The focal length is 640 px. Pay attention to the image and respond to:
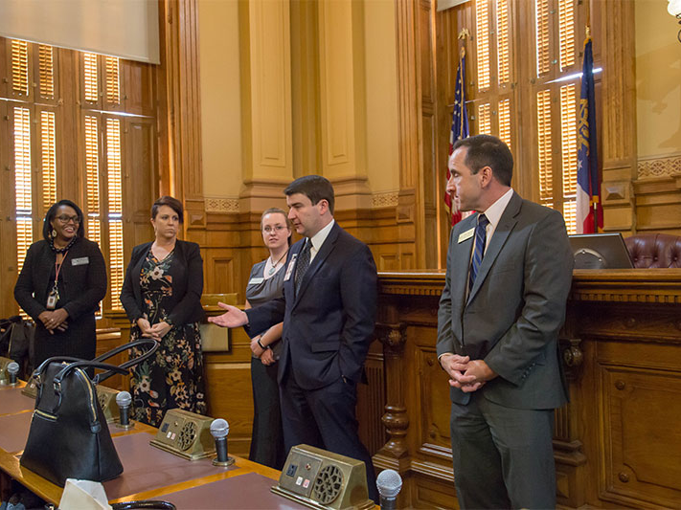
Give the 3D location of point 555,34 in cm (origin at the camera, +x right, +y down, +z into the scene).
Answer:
(175, -180, 525)

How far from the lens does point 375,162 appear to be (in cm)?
642

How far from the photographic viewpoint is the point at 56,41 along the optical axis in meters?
5.69

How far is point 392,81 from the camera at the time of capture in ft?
20.5

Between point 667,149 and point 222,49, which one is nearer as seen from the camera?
point 667,149

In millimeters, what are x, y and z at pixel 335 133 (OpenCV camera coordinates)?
(-49, -1250, 6586)

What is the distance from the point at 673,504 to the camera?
5.96 feet

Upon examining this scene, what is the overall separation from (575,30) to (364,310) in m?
3.85

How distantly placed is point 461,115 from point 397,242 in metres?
1.32

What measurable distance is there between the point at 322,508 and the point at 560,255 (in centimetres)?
100

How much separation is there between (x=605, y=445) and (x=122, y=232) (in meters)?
5.08

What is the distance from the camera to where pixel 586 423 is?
2013mm

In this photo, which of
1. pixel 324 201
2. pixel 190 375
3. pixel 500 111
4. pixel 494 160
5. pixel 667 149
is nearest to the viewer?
pixel 494 160

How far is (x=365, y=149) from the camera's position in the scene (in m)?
6.50

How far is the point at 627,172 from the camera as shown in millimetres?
4586

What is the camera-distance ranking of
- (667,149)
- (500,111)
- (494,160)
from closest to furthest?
(494,160), (667,149), (500,111)

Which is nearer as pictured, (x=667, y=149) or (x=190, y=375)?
(x=190, y=375)

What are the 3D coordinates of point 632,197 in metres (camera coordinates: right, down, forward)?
(2.09, -0.41, 4.59)

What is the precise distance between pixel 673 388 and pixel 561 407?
31cm

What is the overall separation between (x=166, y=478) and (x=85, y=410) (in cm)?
24

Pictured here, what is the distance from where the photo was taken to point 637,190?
15.1 feet

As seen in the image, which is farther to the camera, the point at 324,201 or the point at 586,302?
the point at 324,201

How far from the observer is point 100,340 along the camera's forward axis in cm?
562
